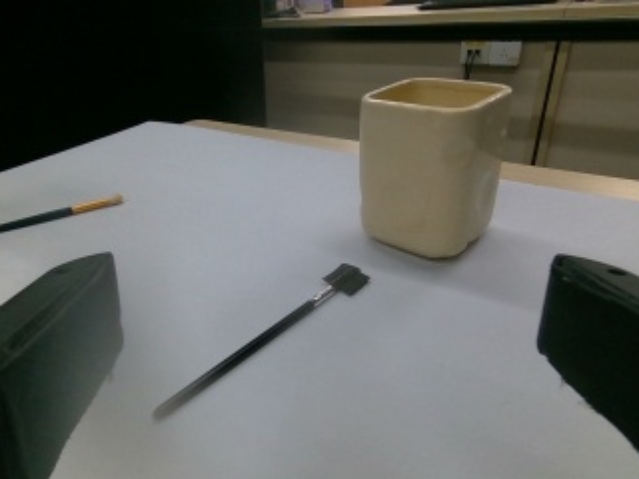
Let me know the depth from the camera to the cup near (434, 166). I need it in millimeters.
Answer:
279 mm
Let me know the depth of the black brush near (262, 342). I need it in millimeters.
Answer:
253 mm
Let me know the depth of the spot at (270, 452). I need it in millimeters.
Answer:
194 mm
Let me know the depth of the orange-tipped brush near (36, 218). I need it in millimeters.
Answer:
402 mm
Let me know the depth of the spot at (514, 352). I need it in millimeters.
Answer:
242 mm
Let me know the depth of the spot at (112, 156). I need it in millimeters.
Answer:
565 mm
